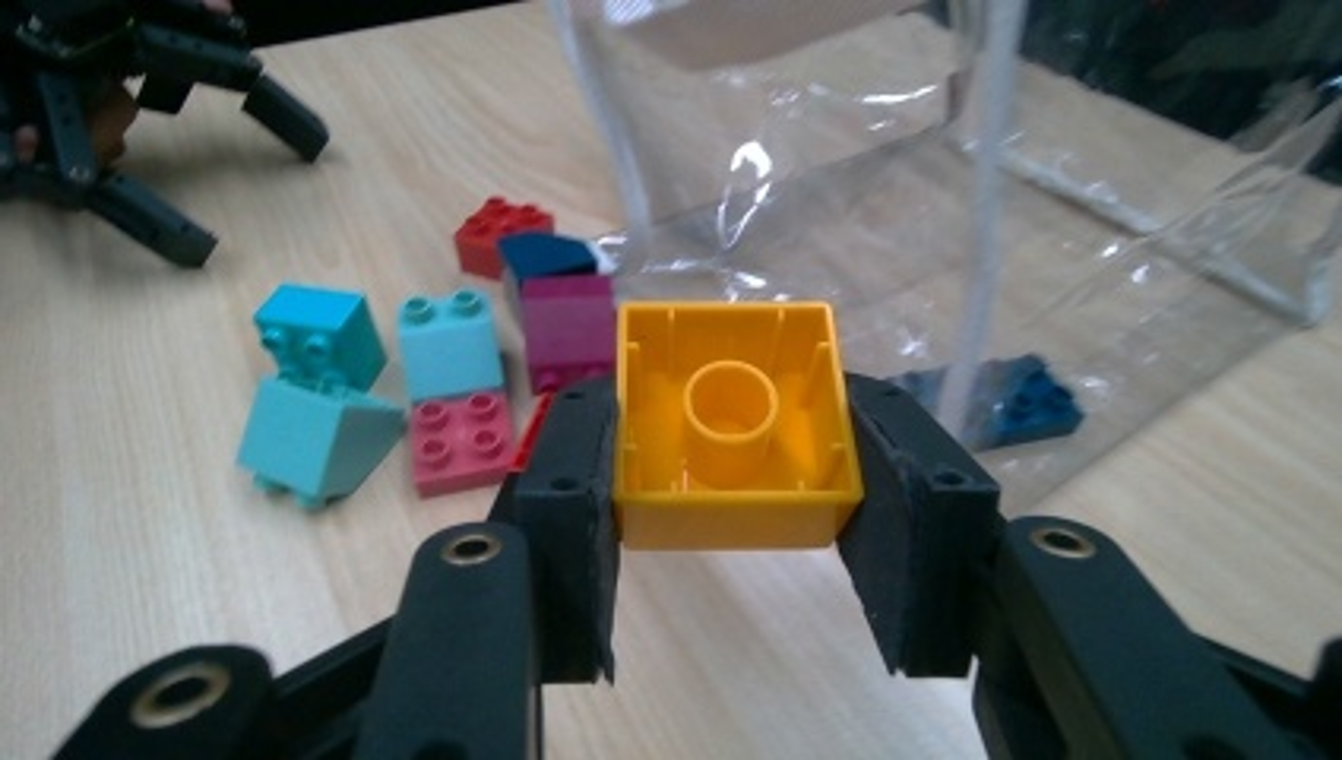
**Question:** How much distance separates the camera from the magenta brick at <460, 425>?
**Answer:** Approximately 22.6 centimeters.

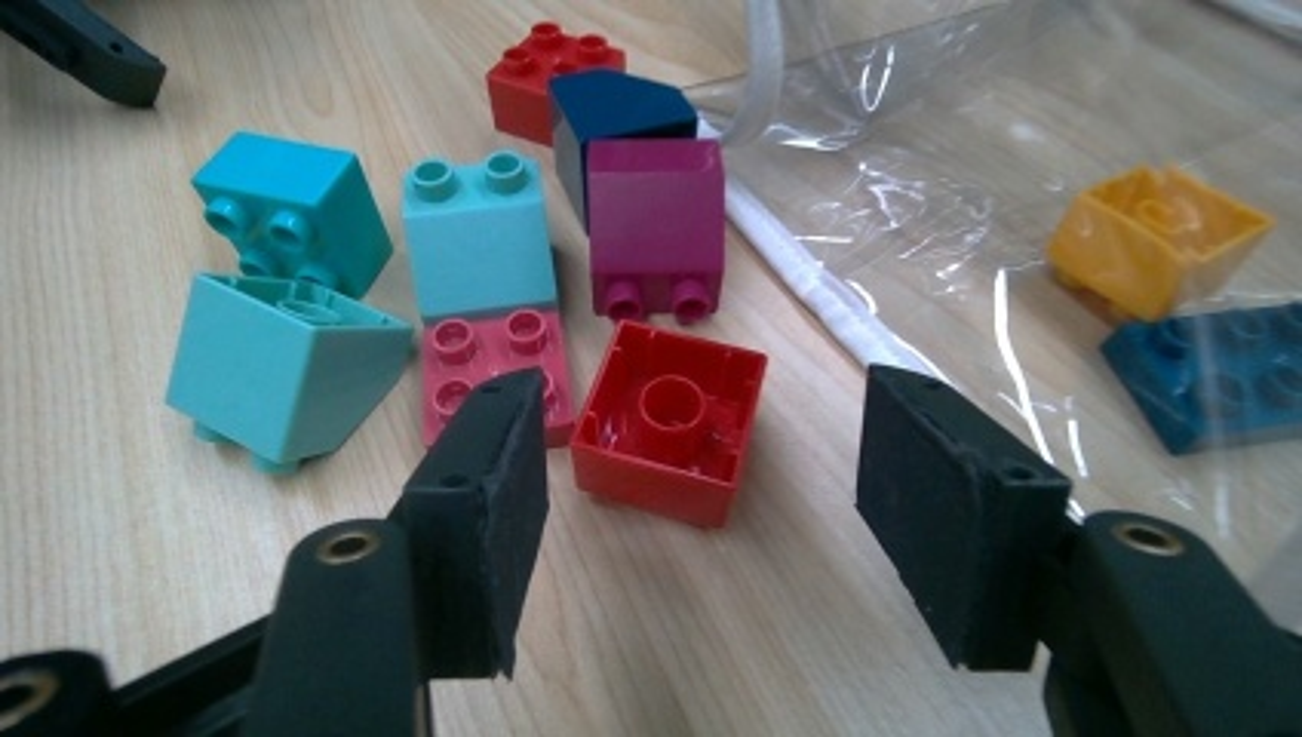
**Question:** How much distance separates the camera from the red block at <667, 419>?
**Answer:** Approximately 14.1 centimeters.

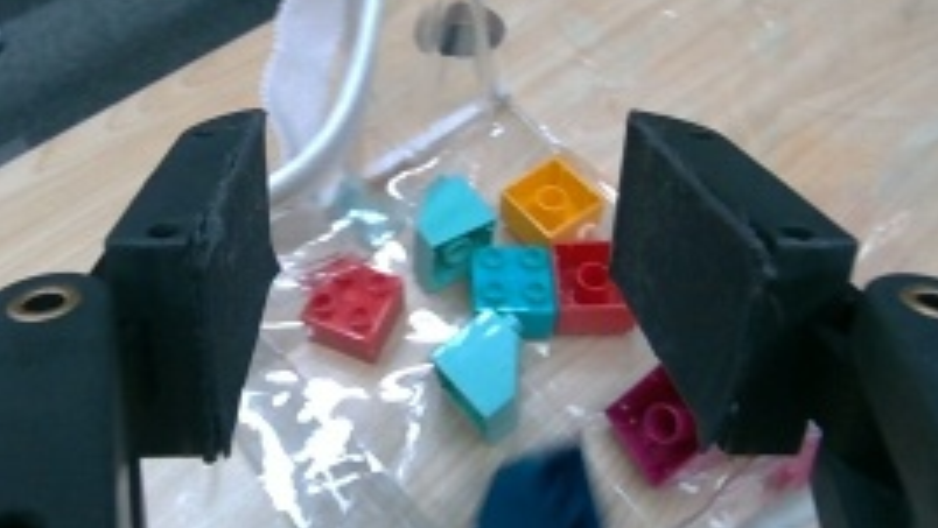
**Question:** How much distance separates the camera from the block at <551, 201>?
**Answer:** Approximately 32.7 centimeters.

